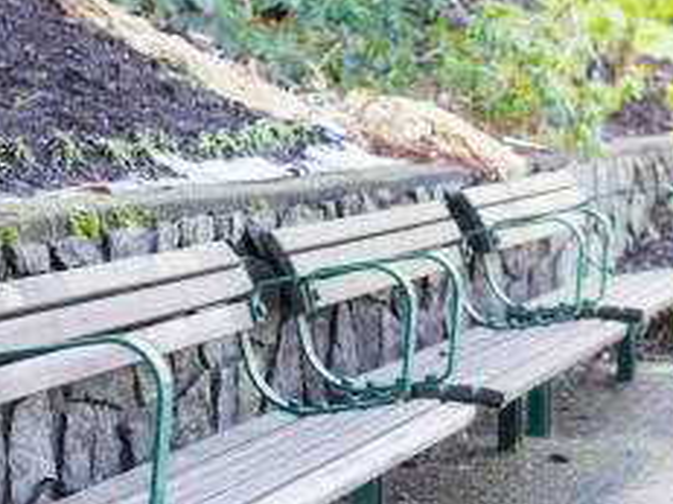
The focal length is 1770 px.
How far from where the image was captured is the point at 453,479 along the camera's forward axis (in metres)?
5.96

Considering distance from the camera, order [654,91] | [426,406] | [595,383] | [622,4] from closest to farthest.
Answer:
[426,406] < [595,383] < [622,4] < [654,91]

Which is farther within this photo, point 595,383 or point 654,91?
point 654,91

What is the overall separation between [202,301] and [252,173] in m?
1.47

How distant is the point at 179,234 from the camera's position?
4.73 meters

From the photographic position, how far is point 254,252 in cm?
515

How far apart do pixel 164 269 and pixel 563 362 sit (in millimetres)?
1874

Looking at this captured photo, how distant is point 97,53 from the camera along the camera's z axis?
6.29 m

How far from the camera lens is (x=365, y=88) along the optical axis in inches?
318

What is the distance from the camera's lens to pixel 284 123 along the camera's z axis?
6557mm

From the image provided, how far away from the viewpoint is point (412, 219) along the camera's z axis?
19.6 feet

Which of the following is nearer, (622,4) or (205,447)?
(205,447)

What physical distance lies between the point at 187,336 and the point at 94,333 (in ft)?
1.20

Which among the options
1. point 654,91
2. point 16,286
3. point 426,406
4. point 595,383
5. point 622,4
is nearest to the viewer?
point 16,286

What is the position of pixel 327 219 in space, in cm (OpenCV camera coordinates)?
(-3, -10, 560)

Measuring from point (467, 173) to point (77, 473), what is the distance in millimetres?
3004

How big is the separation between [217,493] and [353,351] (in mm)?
2113

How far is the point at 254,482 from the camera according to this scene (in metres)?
3.96

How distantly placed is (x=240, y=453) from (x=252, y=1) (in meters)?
4.66

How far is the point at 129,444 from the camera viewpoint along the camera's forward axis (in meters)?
4.49

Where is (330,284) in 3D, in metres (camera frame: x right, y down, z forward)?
(-0.02, 0.09, 5.26)

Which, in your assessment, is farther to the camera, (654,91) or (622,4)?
(654,91)

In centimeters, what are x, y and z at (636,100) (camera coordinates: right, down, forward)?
(191, -97, 1120)
